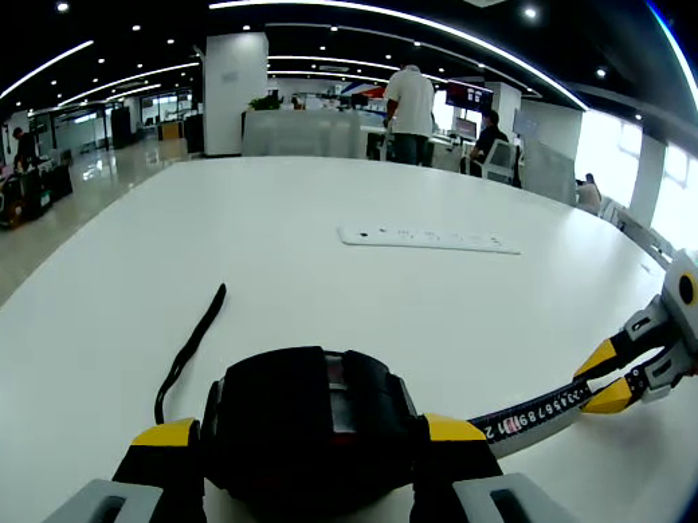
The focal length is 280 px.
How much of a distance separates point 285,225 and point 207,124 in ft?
18.331

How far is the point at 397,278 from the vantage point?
29.7cm

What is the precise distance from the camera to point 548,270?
375mm

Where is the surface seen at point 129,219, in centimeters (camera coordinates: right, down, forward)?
(-36.1, -7.8, 36.7)

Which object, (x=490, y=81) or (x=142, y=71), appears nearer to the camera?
(x=142, y=71)

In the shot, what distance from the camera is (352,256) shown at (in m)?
0.324

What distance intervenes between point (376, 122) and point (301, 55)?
321.1 cm

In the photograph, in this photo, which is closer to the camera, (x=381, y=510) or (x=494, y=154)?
(x=381, y=510)

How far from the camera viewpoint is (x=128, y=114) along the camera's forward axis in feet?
13.359

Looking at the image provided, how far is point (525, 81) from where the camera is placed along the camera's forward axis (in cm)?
470.9

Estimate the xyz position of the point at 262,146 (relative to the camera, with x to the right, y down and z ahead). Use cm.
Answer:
(-31.2, -43.2, 96.4)

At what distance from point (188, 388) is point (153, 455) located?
0.110 metres

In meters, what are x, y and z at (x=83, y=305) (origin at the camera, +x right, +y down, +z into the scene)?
(-0.264, 0.039, 0.190)

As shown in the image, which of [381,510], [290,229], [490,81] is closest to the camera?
[381,510]

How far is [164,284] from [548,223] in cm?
82.6

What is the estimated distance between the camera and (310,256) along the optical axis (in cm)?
31.4

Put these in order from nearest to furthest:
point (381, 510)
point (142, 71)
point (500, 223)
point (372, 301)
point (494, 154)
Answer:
point (381, 510) → point (372, 301) → point (500, 223) → point (494, 154) → point (142, 71)

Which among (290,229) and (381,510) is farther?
(290,229)

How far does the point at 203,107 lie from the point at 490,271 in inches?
232.02

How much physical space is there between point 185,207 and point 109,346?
314 millimetres

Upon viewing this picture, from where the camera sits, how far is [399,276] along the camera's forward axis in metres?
0.301

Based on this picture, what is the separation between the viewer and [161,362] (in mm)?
164

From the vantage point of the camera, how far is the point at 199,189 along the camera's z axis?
19.77 inches
